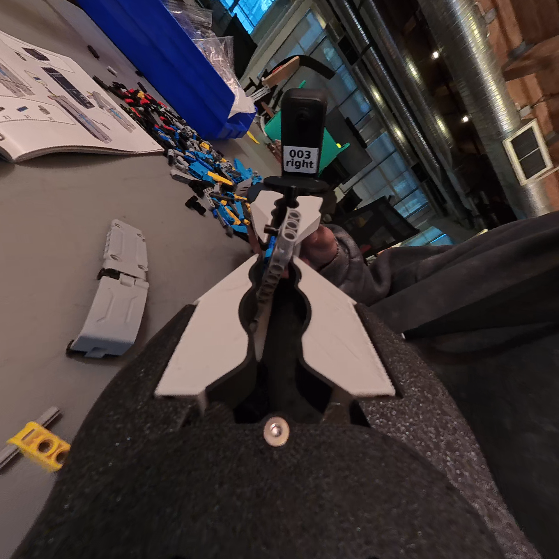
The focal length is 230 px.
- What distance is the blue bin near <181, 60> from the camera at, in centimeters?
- about 39.3 centimeters
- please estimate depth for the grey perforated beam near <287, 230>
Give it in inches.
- about 4.9 inches
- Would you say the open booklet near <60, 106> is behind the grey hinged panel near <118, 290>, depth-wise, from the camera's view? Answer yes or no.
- yes
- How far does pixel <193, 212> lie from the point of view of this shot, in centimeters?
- about 28.9 centimeters
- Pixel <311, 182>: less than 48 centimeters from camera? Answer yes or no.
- yes
